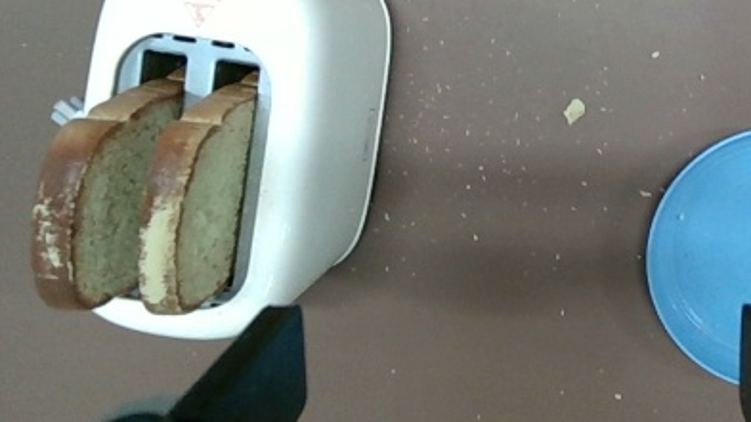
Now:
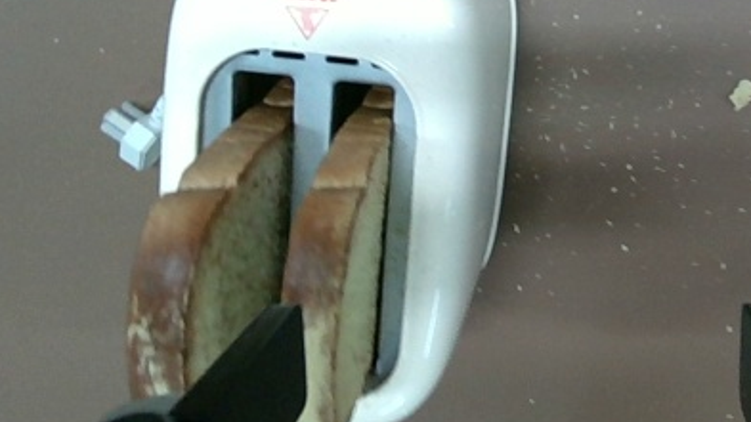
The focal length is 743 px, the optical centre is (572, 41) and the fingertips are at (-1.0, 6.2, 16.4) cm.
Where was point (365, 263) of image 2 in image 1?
[222, 191]
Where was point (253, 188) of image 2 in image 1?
[144, 128]
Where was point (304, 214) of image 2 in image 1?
[168, 134]
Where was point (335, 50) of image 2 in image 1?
[218, 36]
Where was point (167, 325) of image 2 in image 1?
[61, 205]
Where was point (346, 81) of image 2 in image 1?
[225, 60]
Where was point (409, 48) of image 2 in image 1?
[272, 37]
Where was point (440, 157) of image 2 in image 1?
[289, 119]
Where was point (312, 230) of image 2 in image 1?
[171, 143]
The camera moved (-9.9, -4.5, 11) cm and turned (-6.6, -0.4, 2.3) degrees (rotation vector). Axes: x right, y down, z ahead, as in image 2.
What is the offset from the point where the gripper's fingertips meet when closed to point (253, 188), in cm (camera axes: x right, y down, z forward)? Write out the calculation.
Match in image 1: (144, 128)
Lens distortion: small
Without the rotation = (144, 128) rotated by (6.6, 0.4, -2.3) degrees = (156, 59)
Parallax in y = 59 - 188 = -129 px
Pixels from centre = 59 - 41 = 18 px
Depth = (focal length * move down - pixels from centre * move ahead) / parallax = (743 * (-4.5) - 18 * 11) / (-129) = (-3343.5 - 198) / (-129) = -3541.5 / (-129) = 27.5 cm
Right of the camera ≈ -11.9 cm
Down from the camera ≈ 5.5 cm
From the fingertips = (right, down, depth) - fingertips = (-11.9, 5.5, 27.5) - (-1.0, 6.2, 16.4) = (-10.9, -0.7, 11.1) cm
Between the fingers? no
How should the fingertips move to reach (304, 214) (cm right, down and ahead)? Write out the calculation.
Match in image 1: (168, 134)
Lens distortion: small
Without the rotation = (168, 134) rotated by (6.6, 0.4, -2.3) degrees = (181, 64)
Parallax in y = 64 - 214 = -150 px
Pixels from centre = 64 - 41 = 23 px
Depth = (focal length * move down - pixels from centre * move ahead) / parallax = (743 * (-4.5) - 23 * 11) / (-150) = (-3343.5 - 253) / (-150) = -3596.5 / (-150) = 24.0 cm
Right of the camera = (x - centre x) * depth / focal length = (304 - 572) * 24.0 / 743 = -8.7 cm
Down from the camera = (y - centre y) * depth / focal length = (214 - 41) * 24.0 / 743 = 5.6 cm
From the fingertips = (right, down, depth) - fingertips = (-8.7, 5.6, 24.0) - (-1.0, 6.2, 16.4) = (-7.7, -0.6, 7.6) cm
Between the fingers? no
